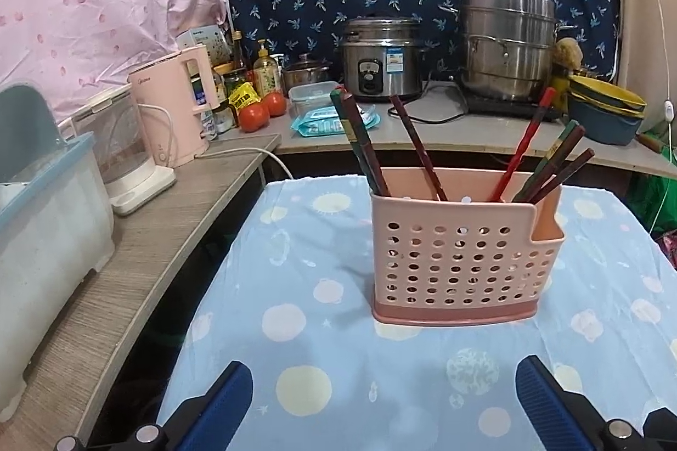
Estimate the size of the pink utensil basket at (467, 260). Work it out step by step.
Physical size ~ 15.9 cm
Opposite edges: (467, 169), (467, 325)
Size in pixels = 325 - 169 = 156 px
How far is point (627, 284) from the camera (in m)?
0.374
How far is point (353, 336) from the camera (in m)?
0.334
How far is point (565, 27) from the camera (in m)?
0.814
